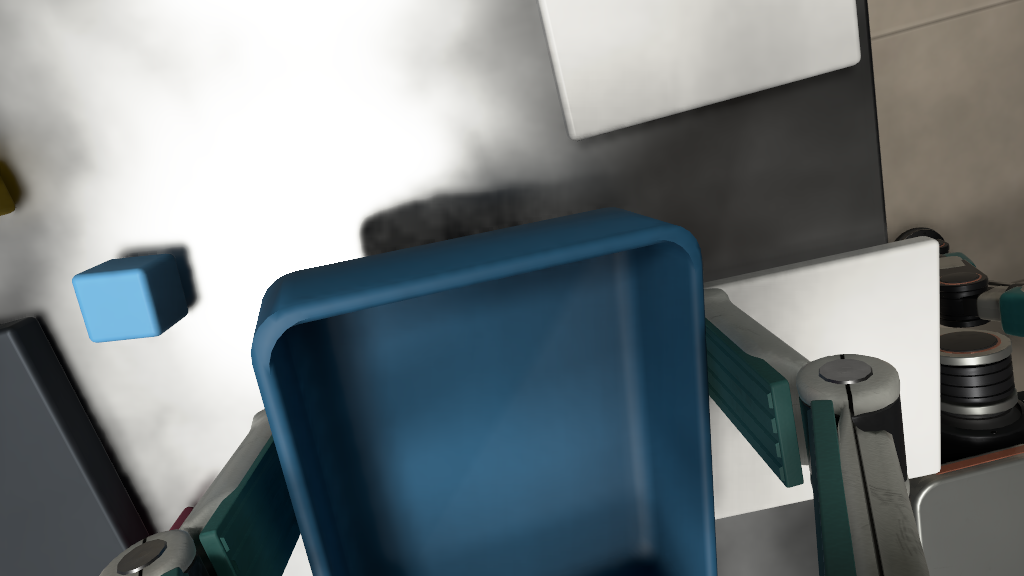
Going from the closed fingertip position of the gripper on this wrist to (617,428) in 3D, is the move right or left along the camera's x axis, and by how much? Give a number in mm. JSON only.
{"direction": "right", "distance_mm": 35}

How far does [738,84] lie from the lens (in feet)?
0.577

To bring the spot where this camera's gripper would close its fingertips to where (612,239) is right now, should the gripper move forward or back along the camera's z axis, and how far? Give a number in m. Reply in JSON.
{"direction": "back", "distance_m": 0.031}

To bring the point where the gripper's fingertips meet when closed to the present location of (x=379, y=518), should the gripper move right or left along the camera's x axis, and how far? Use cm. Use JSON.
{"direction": "left", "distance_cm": 3.2}

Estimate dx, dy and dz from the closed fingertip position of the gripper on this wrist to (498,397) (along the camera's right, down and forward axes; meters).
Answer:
(0.000, -0.001, 0.005)

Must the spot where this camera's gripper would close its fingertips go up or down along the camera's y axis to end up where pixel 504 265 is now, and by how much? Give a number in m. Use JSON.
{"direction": "up", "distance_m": 0.036}

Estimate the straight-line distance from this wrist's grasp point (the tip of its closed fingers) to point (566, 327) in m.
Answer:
0.028

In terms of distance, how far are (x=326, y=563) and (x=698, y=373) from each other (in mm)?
96

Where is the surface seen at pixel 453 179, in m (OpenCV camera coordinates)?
(-0.017, -0.032, 0.187)

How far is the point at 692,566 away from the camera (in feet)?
0.590

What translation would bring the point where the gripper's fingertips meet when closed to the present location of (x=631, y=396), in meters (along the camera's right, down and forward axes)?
(0.039, 0.001, 0.017)

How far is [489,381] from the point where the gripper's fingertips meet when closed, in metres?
0.007

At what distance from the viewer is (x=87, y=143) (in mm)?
179

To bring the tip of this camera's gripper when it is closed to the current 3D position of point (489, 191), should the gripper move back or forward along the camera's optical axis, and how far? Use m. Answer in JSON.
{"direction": "forward", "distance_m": 0.019}

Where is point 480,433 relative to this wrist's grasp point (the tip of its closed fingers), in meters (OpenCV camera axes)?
(-0.005, 0.009, 0.006)

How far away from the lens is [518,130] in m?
0.184

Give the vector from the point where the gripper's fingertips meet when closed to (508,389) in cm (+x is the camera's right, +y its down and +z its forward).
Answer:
(0.3, -0.3, 0.5)

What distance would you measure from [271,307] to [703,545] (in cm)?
12.7

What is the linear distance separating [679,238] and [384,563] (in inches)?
4.70

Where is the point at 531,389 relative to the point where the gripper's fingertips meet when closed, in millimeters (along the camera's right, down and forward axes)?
(9, -3, 7)
